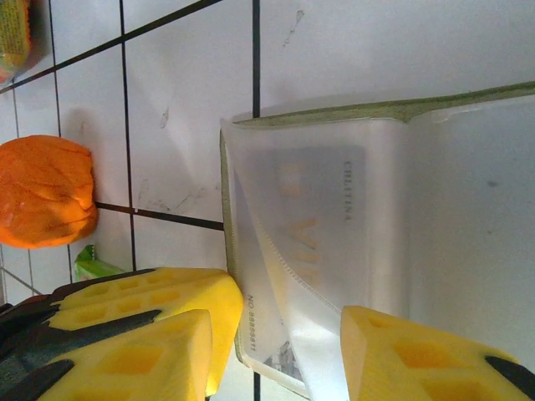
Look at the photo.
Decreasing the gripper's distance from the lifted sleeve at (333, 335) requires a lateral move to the right.
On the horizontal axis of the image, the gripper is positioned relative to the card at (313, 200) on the left.
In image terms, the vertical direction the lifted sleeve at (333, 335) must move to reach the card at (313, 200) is up.
